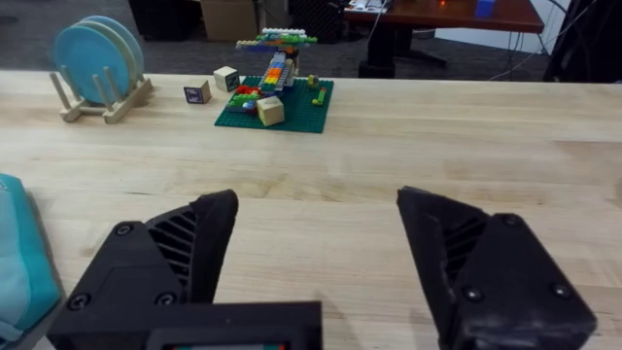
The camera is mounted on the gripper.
Depth-wise, of the surface at (58, 216) and the surface at (176, 217), the nearer is the surface at (176, 217).
Depth-wise, of the surface at (529, 61) and the surface at (124, 148), the nearer is the surface at (124, 148).
Depth-wise, of the surface at (384, 132) and the surface at (381, 336), the nearer is the surface at (381, 336).
The surface at (176, 217) and the surface at (385, 324) sit about 8.2 inches from each other.
Measured from the camera, the surface at (385, 324) is 11.4 inches away.
distance from the surface at (384, 132) to the surface at (529, 61) is roughly 106.6 inches
